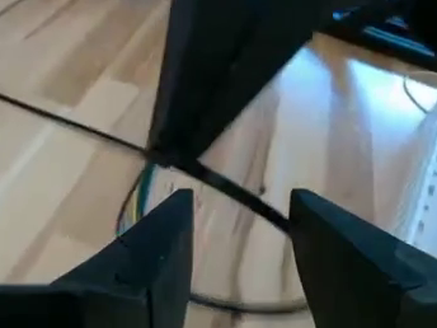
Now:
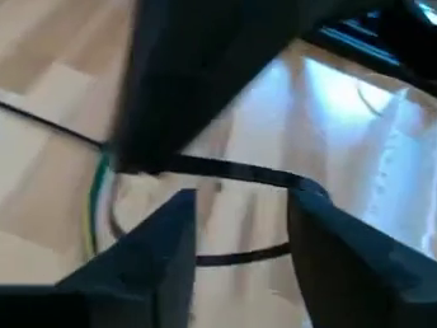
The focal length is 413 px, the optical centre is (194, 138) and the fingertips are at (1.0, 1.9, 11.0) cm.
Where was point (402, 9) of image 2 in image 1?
[433, 0]
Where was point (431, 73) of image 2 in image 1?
out of view
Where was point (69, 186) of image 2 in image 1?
[119, 191]
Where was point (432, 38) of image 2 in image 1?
out of view
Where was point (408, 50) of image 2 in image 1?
out of view
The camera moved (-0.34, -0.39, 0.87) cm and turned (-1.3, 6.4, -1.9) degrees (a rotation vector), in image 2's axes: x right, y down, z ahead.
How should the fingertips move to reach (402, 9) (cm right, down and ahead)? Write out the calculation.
Match in image 1: (433, 0)
Lens distortion: small
With the camera's turn undone = (433, 0) rotated by (1.3, -6.4, 1.9) degrees = (381, 4)
Parallax in x = 381 - 402 = -21 px
Pixels from centre = 381 - 194 = 187 px
Depth = (focal length * move right - pixels from centre * move ahead) / parallax = (413 * (-0.34) - 187 * 0.87) / (-21) = (-140.42 - 162.69) / (-21) = -303.11 / (-21) = 14.4 cm
Right of the camera = (x - centre x) * depth / focal length = (402 - 194) * 14.4 / 413 = 7.3 cm
Down from the camera = (y - centre y) * depth / focal length = (9 - 138) * 14.4 / 413 = -4.5 cm
Offset = (right, down, depth) - fingertips = (7.3, -4.5, 14.4) - (1.0, 1.9, 11.0) = (6.3, -6.4, 3.4) cm
Between the fingers? no
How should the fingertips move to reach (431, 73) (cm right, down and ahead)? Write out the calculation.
Match in image 1: out of view, so can't triangulate
Depth ≈ 14.9 cm
Right of the camera ≈ 8.7 cm
Down from the camera ≈ -2.4 cm
Offset = (right, down, depth) - fingertips = (8.7, -2.4, 14.9) - (1.0, 1.9, 11.0) = (7.7, -4.3, 3.9) cm
Between the fingers? no
